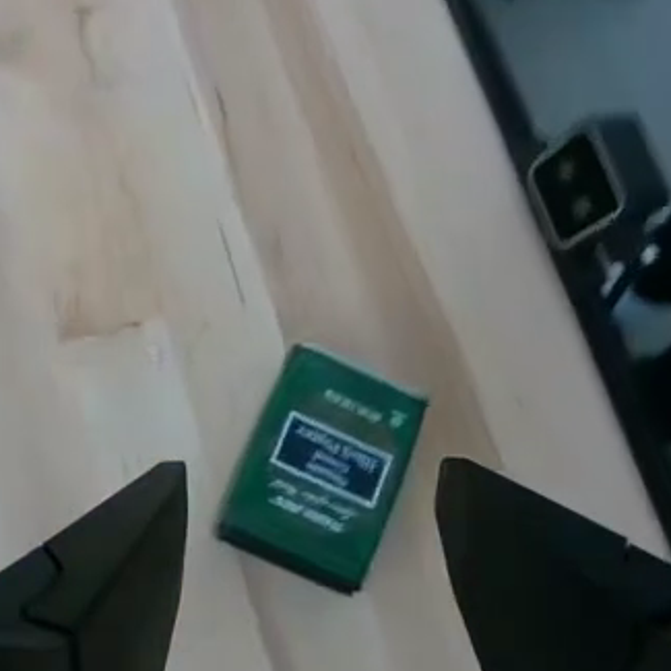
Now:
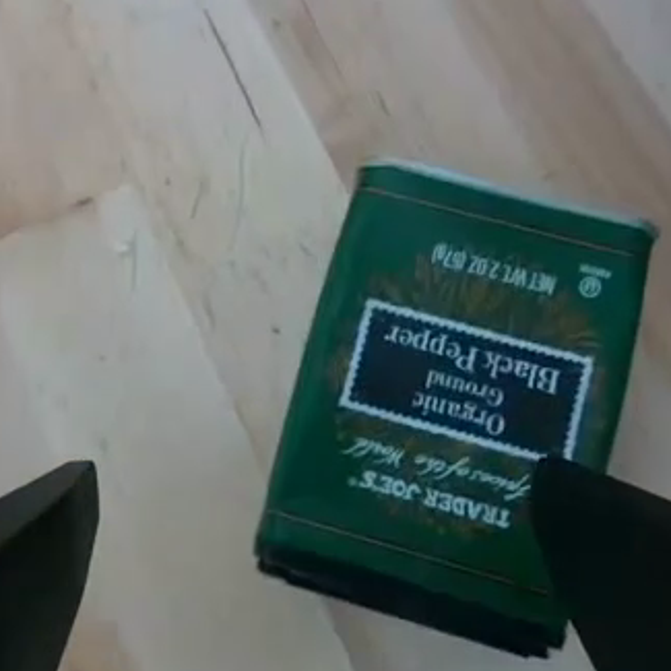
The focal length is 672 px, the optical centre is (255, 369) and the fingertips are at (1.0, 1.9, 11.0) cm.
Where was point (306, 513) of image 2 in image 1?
[246, 512]
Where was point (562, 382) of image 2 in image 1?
[376, 466]
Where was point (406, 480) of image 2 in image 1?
[297, 503]
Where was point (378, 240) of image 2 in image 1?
[299, 382]
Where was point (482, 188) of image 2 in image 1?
[353, 367]
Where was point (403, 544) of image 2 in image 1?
[291, 533]
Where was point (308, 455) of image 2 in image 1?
[251, 484]
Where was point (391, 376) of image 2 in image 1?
[297, 451]
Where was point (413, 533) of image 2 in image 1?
[296, 529]
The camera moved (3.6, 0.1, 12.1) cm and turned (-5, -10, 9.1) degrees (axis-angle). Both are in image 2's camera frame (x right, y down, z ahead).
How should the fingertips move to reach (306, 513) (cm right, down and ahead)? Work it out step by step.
In image 1: (246, 512)
Lens distortion: small
Corrected for the turn = (246, 512) rotated by (5, 10, -9.1) degrees = (381, 444)
Disparity in x = 381 - 306 = 75 px
Pixels from centre = 381 - 255 = 126 px
Depth = (focal length · move right - pixels from centre · move ahead) / disparity = (672 · 3.6 - 126 · 12.1) / 75 = (2419.2 - 1524.6) / 75 = 894.6 / 75 = 11.9 cm
Right of the camera = (x - centre x) · depth / focal length = (306 - 255) · 11.9 / 672 = 0.9 cm
Down from the camera = (y - centre y) · depth / focal length = (513 - 369) · 11.9 / 672 = 2.6 cm
Offset = (right, down, depth) - fingertips = (0.9, 2.6, 11.9) - (1.0, 1.9, 11.0) = (-0.1, 0.7, 0.9) cm
If I closed now, would that point be between the fingertips? maybe
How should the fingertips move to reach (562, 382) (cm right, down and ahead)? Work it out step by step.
In image 1: (376, 466)
Lens distortion: small
Corrected for the turn = (376, 466) rotated by (5, 10, -9.1) degrees = (510, 379)
Disparity in x = 510 - 562 = -52 px
Pixels from centre = 510 - 255 = 255 px
Depth = (focal length · move right - pixels from centre · move ahead) / disparity = (672 · 3.6 - 255 · 12.1) / (-52) = (2419.2 - 3085.5) / (-52) = -666.3 / (-52) = 12.8 cm
Right of the camera = (x - centre x) · depth / focal length = (562 - 255) · 12.8 / 672 = 5.8 cm
Down from the camera = (y - centre y) · depth / focal length = (382 - 369) · 12.8 / 672 = 0.2 cm
Offset = (right, down, depth) - fingertips = (5.8, 0.2, 12.8) - (1.0, 1.9, 11.0) = (4.8, -1.7, 1.8) cm
If I closed now, would that point be between the fingertips? no
